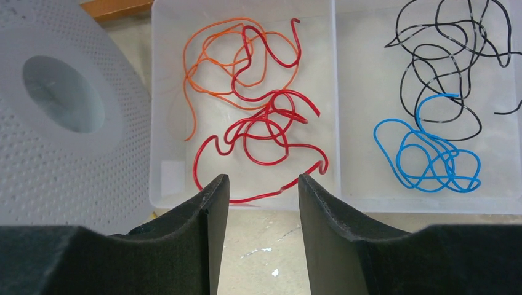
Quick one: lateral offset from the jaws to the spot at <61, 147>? 12.1 cm left
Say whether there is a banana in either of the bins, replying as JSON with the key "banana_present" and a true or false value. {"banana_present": false}
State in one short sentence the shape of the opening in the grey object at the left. The opening looks round or oval.
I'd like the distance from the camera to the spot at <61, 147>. approximately 15.8 cm
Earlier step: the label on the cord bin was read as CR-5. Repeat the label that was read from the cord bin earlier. CR-5
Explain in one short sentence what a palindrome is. A palindrome is a word or phrase that reads the same forwards and backwards.
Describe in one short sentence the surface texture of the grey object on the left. It is covered with a regular pattern of small dots.
